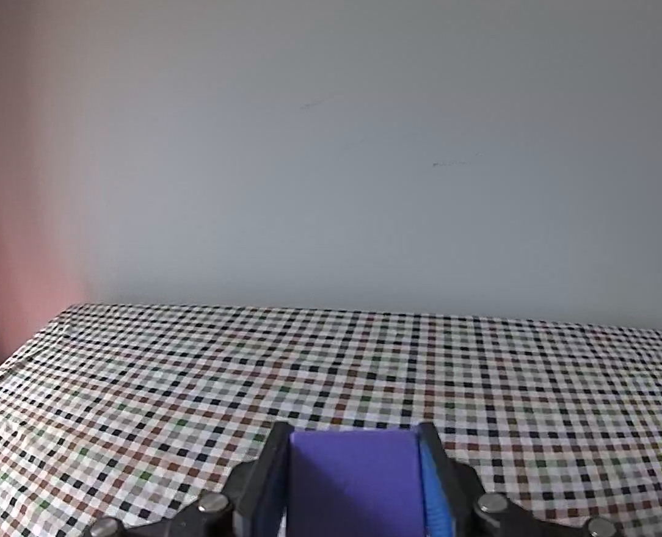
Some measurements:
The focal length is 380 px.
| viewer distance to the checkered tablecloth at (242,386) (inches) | 17 |
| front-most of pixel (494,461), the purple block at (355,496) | purple block at (355,496) |
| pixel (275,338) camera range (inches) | 21 |
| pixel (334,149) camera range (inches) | 21 |
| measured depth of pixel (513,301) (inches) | 21 |
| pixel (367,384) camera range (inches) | 17 |
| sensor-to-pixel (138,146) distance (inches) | 23 |
